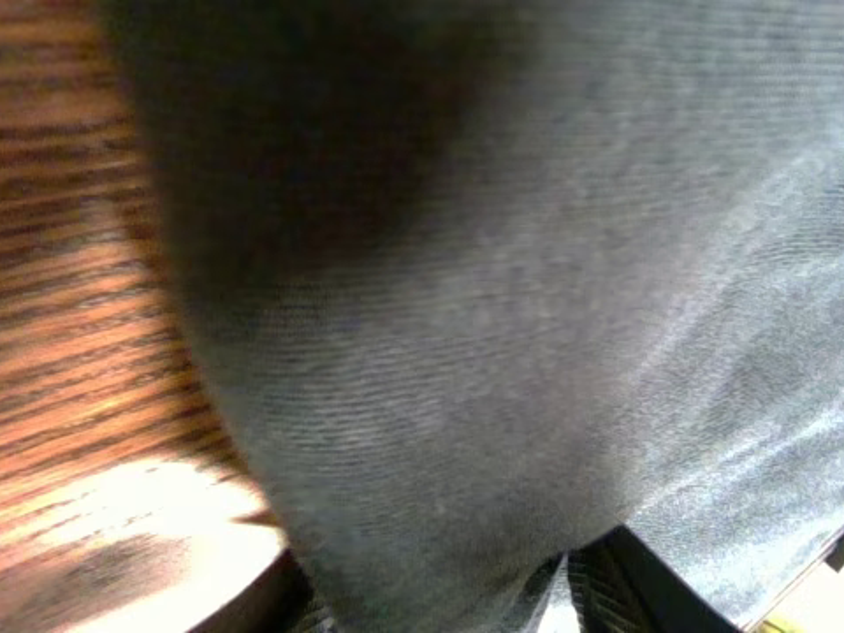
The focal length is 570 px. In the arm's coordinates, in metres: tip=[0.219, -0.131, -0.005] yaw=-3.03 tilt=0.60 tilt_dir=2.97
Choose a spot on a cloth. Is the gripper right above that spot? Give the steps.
Cloth: pixel (588, 236)
Spot straight below the gripper: (469, 520)
Offset right in the image ≈ 0.016 m
Offset up in the image ≈ 0.048 m
Image right, in the arm's axes = (cos(yaw), sin(yaw)) = (cos(-3.03), sin(-3.03)) = (-0.994, -0.111)
Image up, in the arm's axes = (-sin(yaw), cos(yaw)) = (0.111, -0.994)
Move = offset right × image right + offset up × image up = 0.016 × (-0.994, -0.111) + 0.048 × (0.111, -0.994) = (-0.011, -0.049) m
Goal = tip + move = (0.219, -0.131) + (-0.011, -0.049) = (0.208, -0.180) m
Length of the move = √((-0.011)² + (-0.049)²) = 0.050 m
Lined up (within 0.02 m)? 0.050 ≥ 0.02, so no
